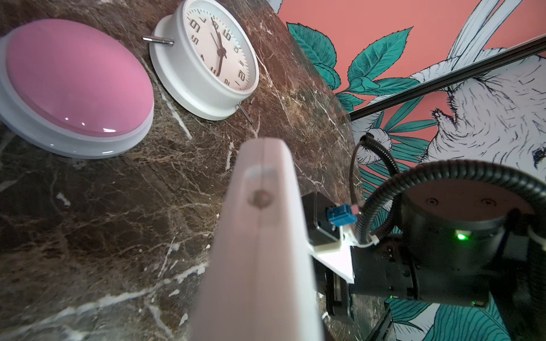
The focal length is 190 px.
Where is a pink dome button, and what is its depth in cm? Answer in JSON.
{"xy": [80, 79], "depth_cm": 11.9}
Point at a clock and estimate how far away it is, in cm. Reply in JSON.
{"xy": [202, 36], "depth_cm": 19.5}
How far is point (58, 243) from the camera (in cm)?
11.9
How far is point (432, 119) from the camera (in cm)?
73.6
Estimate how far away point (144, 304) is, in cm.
14.6
